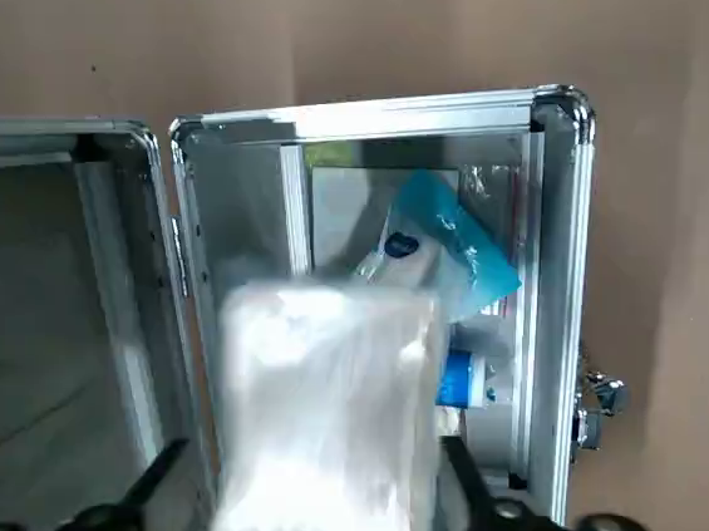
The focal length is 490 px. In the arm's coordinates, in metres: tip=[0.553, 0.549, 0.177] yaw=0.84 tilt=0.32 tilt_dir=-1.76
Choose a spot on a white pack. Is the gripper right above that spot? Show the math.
White pack: at (328, 413)
Spot straight below the gripper: (334, 422)
Gap right in the image ≈ -0.003 m
Gap up in the image ≈ 0.003 m
Image right, in the arm's axes = (cos(yaw), sin(yaw)) = (cos(0.84), sin(0.84)) = (0.667, 0.745)
Image up, in the arm's axes = (-sin(yaw), cos(yaw)) = (-0.745, 0.667)
Move = gap right * image right + gap up * image up = -0.003 * (0.667, 0.745) + 0.003 * (-0.745, 0.667) = (-0.004, 0.000) m
New position = tip + move = (0.553, 0.549) + (-0.004, 0.000) = (0.549, 0.549) m
Length of the move = sqrt((-0.004)^2 + 0.000^2) = 0.004 m
Lined up (within 0.02 m)? 0.004 < 0.02, so yes
